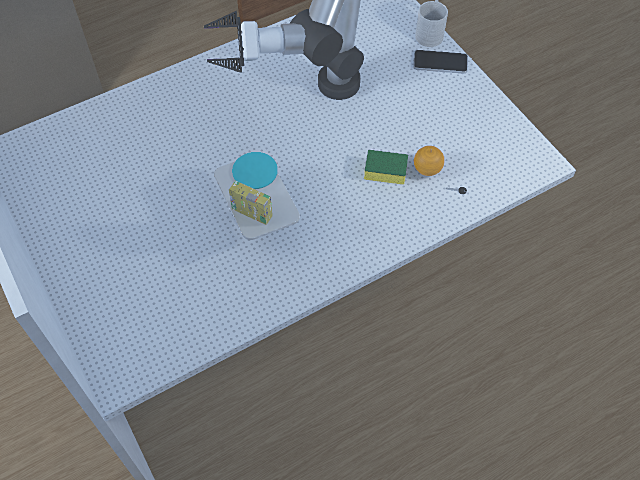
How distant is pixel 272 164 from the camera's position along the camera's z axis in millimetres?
1813

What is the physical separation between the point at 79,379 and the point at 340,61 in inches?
37.91

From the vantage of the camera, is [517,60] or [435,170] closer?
[435,170]

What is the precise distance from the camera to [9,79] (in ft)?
9.450

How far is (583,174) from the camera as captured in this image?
296.1 centimetres

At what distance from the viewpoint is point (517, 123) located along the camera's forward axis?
199.7 cm

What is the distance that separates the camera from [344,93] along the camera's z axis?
201.6 centimetres

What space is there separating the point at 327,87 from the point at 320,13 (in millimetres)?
367

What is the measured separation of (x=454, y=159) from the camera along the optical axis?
193.7 centimetres

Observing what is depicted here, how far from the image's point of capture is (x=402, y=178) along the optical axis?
1.875 m

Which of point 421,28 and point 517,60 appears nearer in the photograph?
point 421,28

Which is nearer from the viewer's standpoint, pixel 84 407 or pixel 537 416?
pixel 84 407

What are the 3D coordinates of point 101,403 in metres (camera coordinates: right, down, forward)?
(-0.444, 0.332, 1.612)

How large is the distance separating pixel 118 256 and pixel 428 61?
37.47 inches

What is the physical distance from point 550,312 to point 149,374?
1517 mm

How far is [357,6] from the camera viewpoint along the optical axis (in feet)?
6.001

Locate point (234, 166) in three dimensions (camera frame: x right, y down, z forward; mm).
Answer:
(-195, -168, 1811)

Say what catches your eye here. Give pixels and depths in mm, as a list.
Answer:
- phone [440, 61]: 2099 mm
- coaster [255, 170]: 1805 mm
